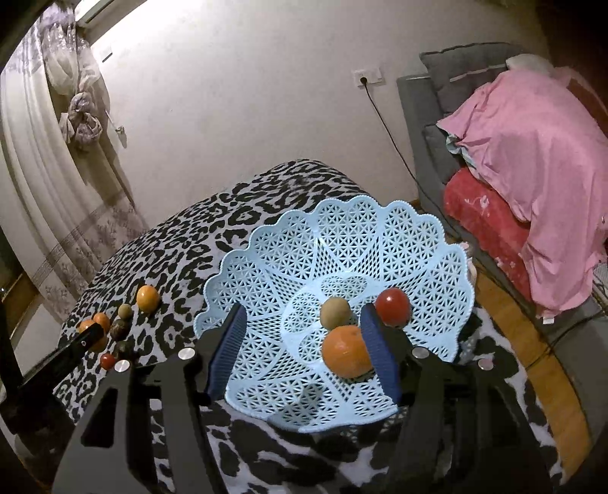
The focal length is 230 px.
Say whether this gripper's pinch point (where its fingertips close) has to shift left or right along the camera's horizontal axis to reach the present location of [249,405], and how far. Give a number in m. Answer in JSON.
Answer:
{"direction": "left", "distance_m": 0.032}

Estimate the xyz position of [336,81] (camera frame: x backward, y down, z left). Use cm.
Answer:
(-98.8, -88.4, -18.6)

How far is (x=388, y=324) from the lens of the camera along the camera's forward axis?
166 mm

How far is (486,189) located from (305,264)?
39.62 inches

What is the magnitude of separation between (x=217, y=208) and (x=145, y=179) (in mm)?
1004

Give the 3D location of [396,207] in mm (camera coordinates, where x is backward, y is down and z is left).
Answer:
(-208, -40, -91)

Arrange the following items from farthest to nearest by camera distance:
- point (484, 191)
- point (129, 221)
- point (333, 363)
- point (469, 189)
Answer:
1. point (129, 221)
2. point (469, 189)
3. point (484, 191)
4. point (333, 363)

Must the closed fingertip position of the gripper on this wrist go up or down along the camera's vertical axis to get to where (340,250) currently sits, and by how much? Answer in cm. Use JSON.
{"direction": "up", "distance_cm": 3.5}

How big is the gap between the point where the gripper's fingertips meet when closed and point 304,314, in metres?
0.09

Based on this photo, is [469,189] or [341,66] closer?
[469,189]

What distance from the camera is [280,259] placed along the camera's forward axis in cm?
25.4

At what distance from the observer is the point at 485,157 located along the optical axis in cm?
71.1

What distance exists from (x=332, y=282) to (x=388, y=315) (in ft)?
0.26

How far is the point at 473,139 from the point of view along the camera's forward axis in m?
0.76

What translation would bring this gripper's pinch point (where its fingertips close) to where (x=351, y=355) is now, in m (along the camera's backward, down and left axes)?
(-0.008, 0.032, -0.031)

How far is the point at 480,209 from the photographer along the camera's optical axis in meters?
0.80

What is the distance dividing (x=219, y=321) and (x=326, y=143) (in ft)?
3.89

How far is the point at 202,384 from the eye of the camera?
2.47 inches

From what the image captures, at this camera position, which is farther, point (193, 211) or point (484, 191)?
point (484, 191)

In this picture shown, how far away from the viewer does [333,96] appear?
1034mm

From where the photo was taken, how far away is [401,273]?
202mm

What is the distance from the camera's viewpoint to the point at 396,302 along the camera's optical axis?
6.51 inches

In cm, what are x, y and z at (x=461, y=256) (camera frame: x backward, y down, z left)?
(-13.6, 0.5, -11.3)

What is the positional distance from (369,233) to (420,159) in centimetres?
123.5

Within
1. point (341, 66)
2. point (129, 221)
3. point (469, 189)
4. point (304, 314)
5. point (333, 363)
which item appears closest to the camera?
point (333, 363)

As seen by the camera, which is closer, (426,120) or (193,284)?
(193,284)

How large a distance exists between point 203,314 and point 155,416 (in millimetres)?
138
